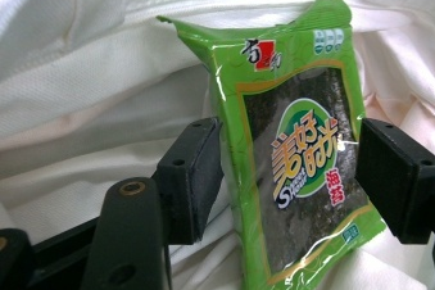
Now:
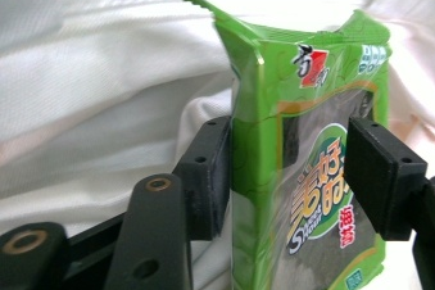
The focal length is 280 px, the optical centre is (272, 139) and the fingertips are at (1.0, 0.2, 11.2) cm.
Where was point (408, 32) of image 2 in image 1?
[408, 18]
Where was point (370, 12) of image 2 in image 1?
[369, 0]
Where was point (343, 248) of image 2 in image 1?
[334, 205]
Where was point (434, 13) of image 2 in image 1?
[429, 0]
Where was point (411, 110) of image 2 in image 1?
[410, 91]
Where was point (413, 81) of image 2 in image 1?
[412, 63]
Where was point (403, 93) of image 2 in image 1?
[402, 74]
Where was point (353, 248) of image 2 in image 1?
[345, 205]
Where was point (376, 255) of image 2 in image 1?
[372, 213]
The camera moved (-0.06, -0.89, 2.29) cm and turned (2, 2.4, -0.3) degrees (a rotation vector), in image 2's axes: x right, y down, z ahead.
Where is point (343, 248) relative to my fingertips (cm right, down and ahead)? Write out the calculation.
Same point in image 1: (334, 205)
Lens distortion: small
Without the rotation = (334, 205) rotated by (-2, -2.4, 0.3) degrees = (322, 215)
Disparity in y = 215 - 248 = -33 px
Pixels from centre = 215 - 139 = 76 px
Depth = (focal length * move down - pixels from centre * move ahead) / disparity = (280 * (-0.89) - 76 * 2.29) / (-33) = (-249.2 - 174.04) / (-33) = -423.24 / (-33) = 12.8 cm
Right of the camera = (x - centre x) * depth / focal length = (343 - 272) * 12.8 / 280 = 3.2 cm
Down from the camera = (y - centre y) * depth / focal length = (248 - 139) * 12.8 / 280 = 5.0 cm
From the fingertips = (right, down, depth) - fingertips = (3.2, 5.0, 12.8) - (1.0, 0.2, 11.2) = (2.2, 4.8, 1.6) cm
Would the fingertips close on that exact spot? no
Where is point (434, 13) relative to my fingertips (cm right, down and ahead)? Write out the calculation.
Same point in image 1: (429, 0)
Lens distortion: small
Without the rotation = (429, 0) rotated by (-2, -2.4, 0.3) degrees = (412, 16)
Disparity in x = 412 - 434 = -22 px
Pixels from centre = 412 - 272 = 140 px
Depth = (focal length * move right - pixels from centre * move ahead) / disparity = (280 * (-0.06) - 140 * 2.29) / (-22) = (-16.8 - 320.6) / (-22) = -337.4 / (-22) = 15.3 cm
Right of the camera ~ 8.9 cm
Down from the camera ~ -7.1 cm
From the fingertips = (right, down, depth) - fingertips = (8.9, -7.1, 15.3) - (1.0, 0.2, 11.2) = (7.9, -7.3, 4.1) cm
Would the fingertips close on that exact spot? no
